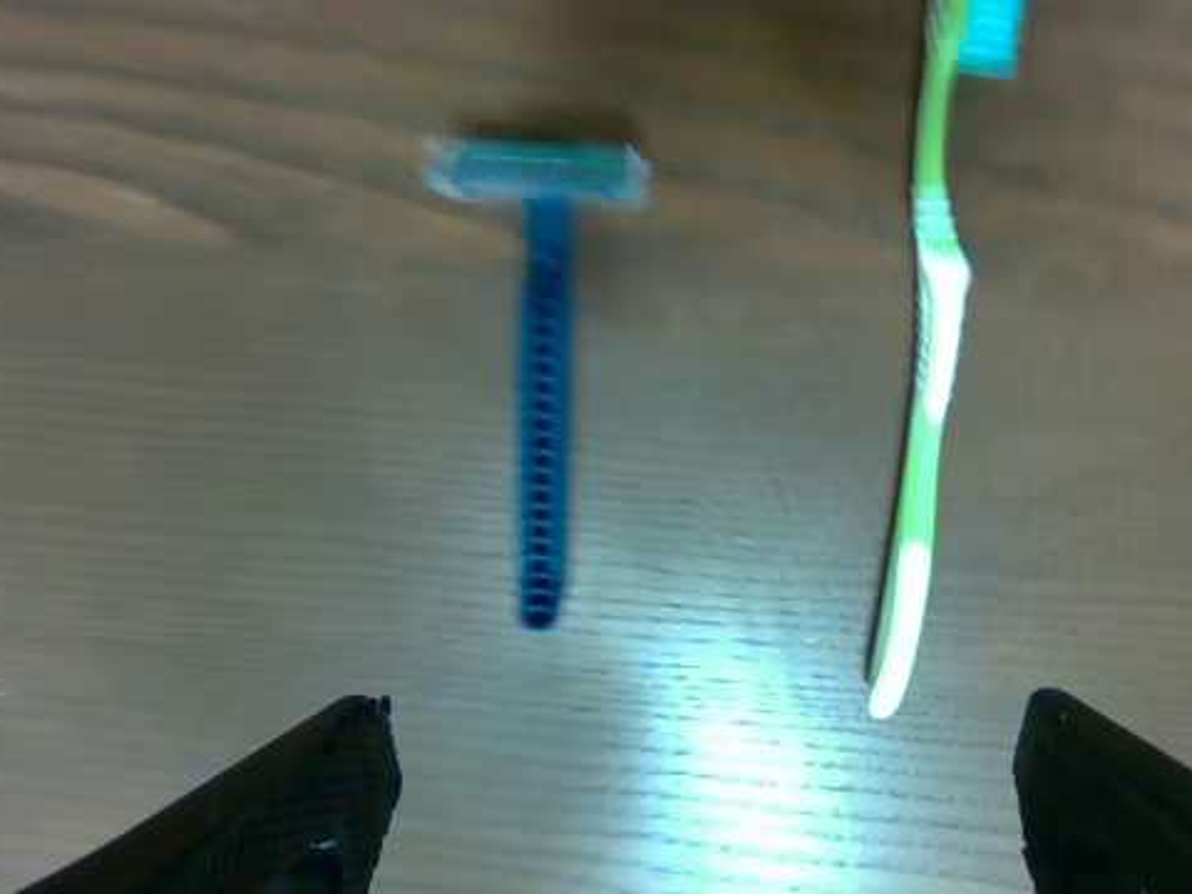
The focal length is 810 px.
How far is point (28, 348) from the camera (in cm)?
19.4
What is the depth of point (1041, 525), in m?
0.205
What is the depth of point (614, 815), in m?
0.226
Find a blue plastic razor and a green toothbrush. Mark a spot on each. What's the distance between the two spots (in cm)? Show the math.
Blue plastic razor: pixel (545, 175), depth ≈ 16.9 cm
Green toothbrush: pixel (982, 58), depth ≈ 17.2 cm
Difference in the image plane ≈ 9.7 cm
Depth difference = 17.2 - 16.9 = 0.3 cm
Total distance = sqrt(difference in the image plane^2 + depth difference^2) = sqrt(9.7^2 + 0.3^2) = 9.7 cm
